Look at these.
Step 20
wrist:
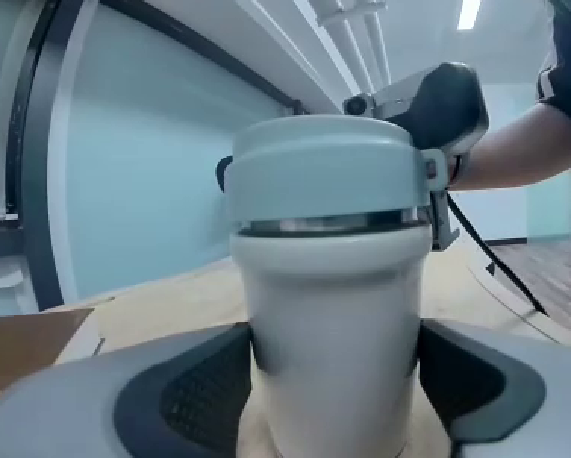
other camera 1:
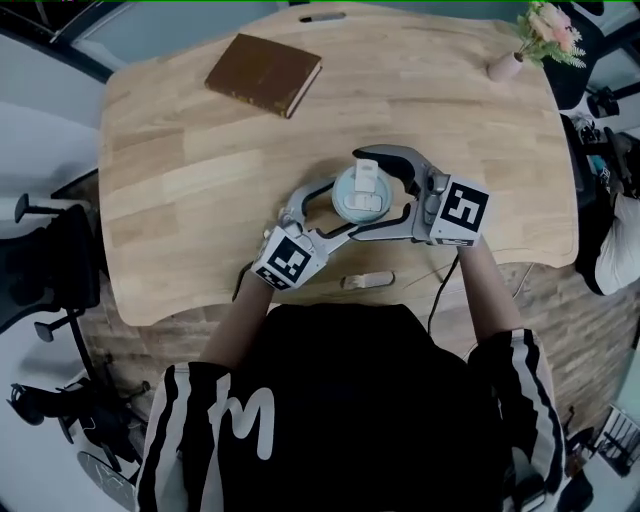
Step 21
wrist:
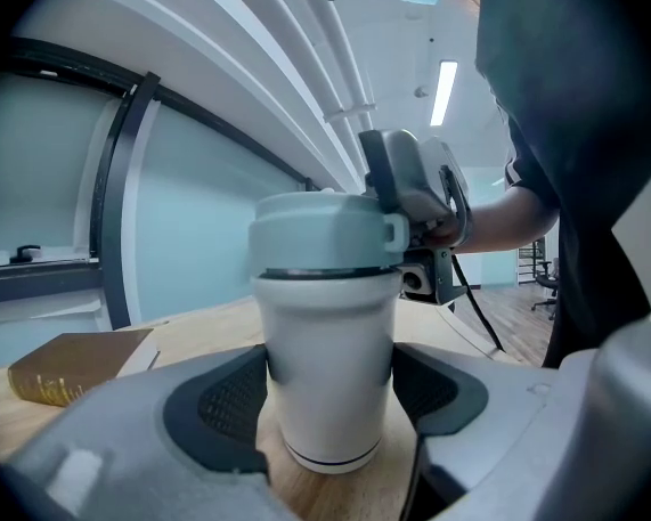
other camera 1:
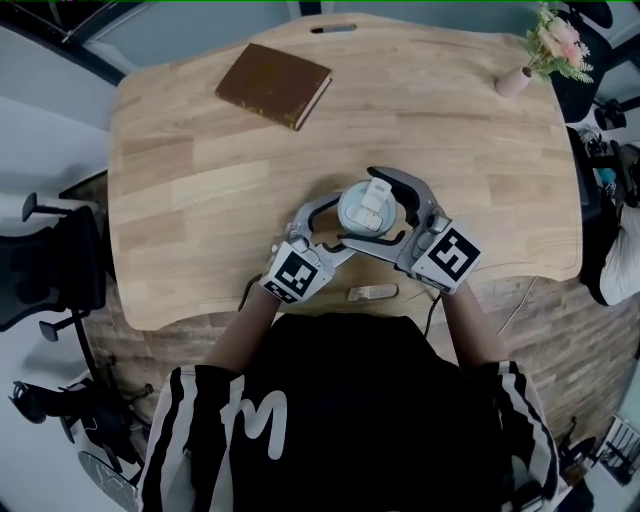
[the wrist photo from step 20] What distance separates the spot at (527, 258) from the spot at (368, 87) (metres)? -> 2.97 metres.
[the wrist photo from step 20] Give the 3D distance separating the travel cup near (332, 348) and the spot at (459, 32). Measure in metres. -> 4.06 metres.
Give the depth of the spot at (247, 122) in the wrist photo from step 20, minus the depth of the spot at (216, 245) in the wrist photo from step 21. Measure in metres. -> 0.51 metres.
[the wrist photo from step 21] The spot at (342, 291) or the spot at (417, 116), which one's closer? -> The spot at (342, 291).
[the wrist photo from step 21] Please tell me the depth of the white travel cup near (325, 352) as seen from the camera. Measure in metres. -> 0.07 metres.
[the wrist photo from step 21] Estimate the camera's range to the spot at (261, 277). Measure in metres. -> 0.07 metres.
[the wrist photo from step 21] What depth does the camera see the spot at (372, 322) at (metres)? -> 0.07 metres.
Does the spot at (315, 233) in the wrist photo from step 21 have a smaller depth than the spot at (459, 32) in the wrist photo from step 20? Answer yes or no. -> Yes.
